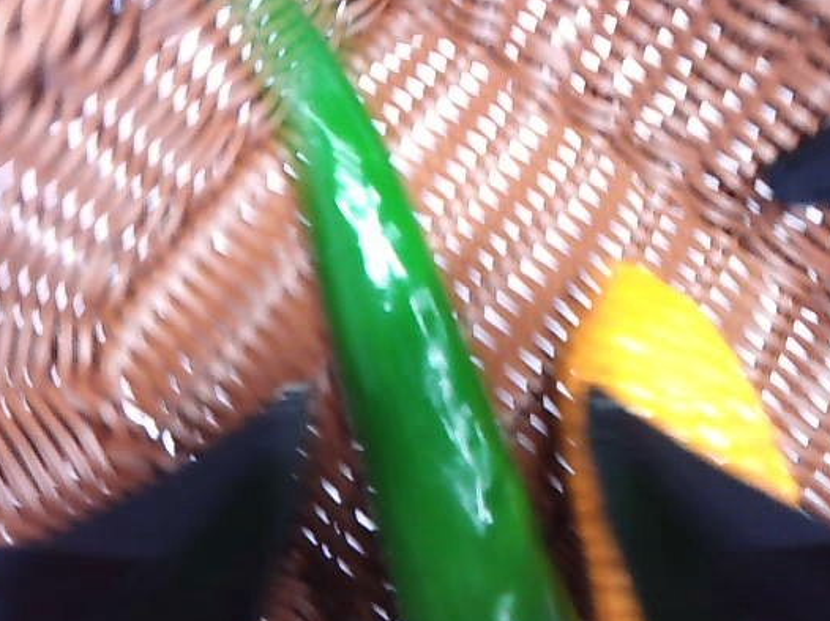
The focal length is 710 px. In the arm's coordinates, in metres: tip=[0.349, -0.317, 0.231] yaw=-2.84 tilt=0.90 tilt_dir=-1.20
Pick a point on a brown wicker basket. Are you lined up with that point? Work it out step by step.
Brown wicker basket: at (586, 60)
Where the gripper would land if it went straight down: (463, 470)
Gap right in the picture: about 0.042 m
Gap up in the picture: about 0.120 m
Picture right, in the arm's axes = (cos(yaw), sin(yaw)) = (cos(-2.84), sin(-2.84)) = (-0.955, -0.297)
Picture up, in the arm's axes = (-sin(yaw), cos(yaw)) = (0.297, -0.955)
Move = gap right * picture right + gap up * picture up = 0.042 * (-0.955, -0.297) + 0.120 * (0.297, -0.955) = (-0.004, -0.127) m
Target = tip + move = (0.349, -0.317) + (-0.004, -0.127) = (0.345, -0.444) m
Length of the move = sqrt((-0.004)^2 + (-0.127)^2) = 0.127 m
Lined up (within 0.02 m)? 0.127 >= 0.02, so no
